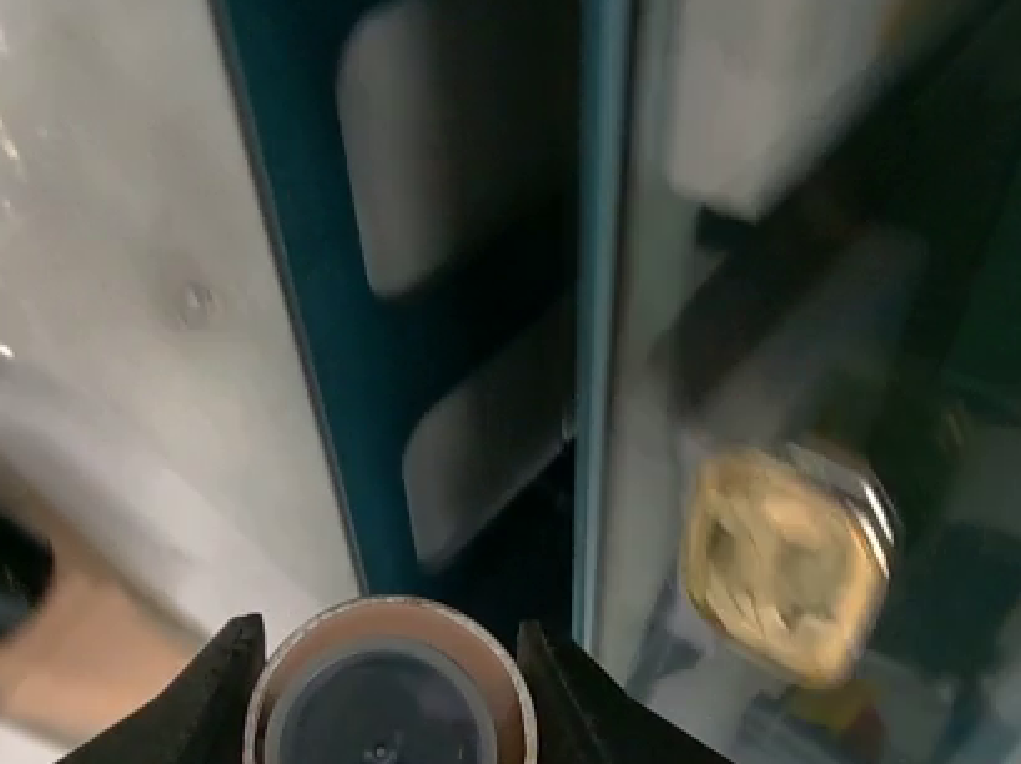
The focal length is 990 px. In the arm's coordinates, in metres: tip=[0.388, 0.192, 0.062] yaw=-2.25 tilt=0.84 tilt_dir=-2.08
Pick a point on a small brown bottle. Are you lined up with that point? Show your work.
Small brown bottle: pixel (33, 617)
Where the gripper would land if lowered vertically: (75, 424)
Error right in the image ≈ -0.030 m
Error up in the image ≈ -0.005 m
Image right, in the arm's axes = (cos(yaw), sin(yaw)) = (cos(-2.25), sin(-2.25)) = (-0.628, -0.778)
Image up, in the arm's axes = (-sin(yaw), cos(yaw)) = (0.778, -0.628)
Move = error right × image right + error up × image up = -0.030 × (-0.628, -0.778) + (-0.005) × (0.778, -0.628) = (0.015, 0.026) m
Target = tip + move = (0.388, 0.192) + (0.015, 0.026) = (0.403, 0.218) m
Distance to move = √(0.015² + 0.026²) = 0.030 m
Lined up (within 0.02 m)? 0.030 ≥ 0.02, so no
